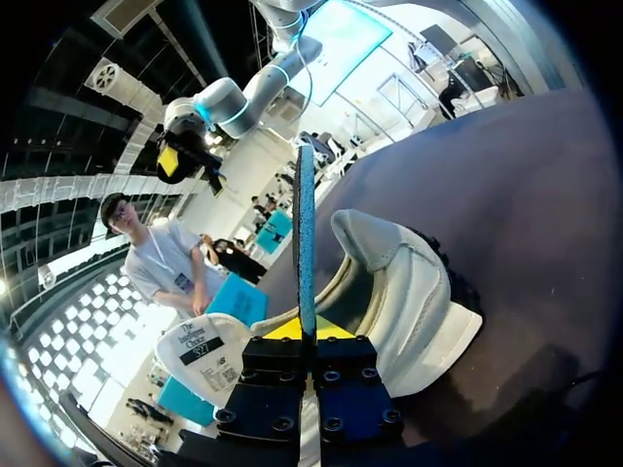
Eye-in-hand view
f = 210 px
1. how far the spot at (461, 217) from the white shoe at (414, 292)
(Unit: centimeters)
roughly 14.2 centimeters
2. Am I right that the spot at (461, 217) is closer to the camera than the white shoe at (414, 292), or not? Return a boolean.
false
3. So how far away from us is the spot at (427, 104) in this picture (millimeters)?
roughly 2320 millimeters
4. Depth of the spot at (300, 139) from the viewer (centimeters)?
roughly 363.9 centimeters
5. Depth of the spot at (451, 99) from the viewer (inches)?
roughly 59.3 inches
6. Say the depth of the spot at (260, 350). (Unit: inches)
roughly 2.9 inches
